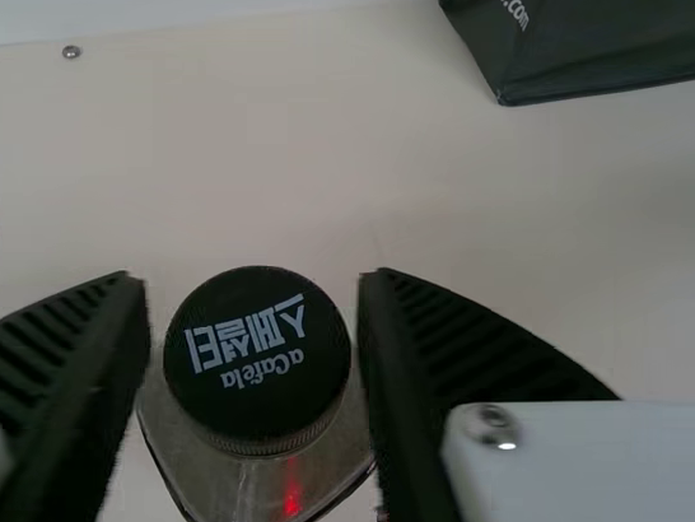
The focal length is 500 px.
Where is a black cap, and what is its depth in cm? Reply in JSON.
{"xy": [257, 341], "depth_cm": 10.4}
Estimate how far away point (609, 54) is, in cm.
35.3
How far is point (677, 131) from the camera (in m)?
0.364
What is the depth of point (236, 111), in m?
0.366
